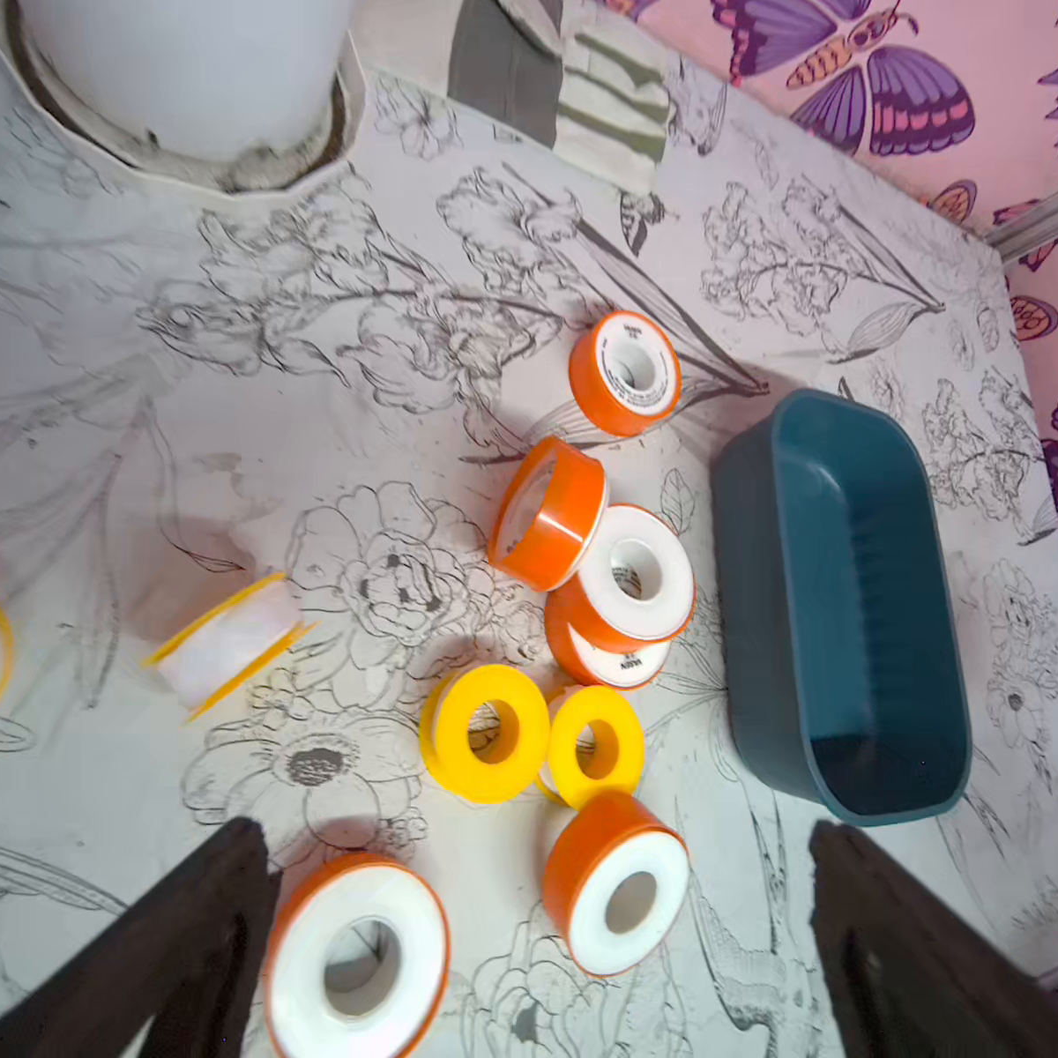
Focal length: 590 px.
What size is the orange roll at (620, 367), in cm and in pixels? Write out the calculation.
True size ≈ 6.4 cm
Edges: (594, 328), (656, 421)
Size in pixels = √((656 - 594)² + (421 - 328)²) = 112 px
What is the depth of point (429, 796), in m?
0.281
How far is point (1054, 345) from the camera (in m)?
0.733
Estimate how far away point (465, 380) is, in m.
0.336
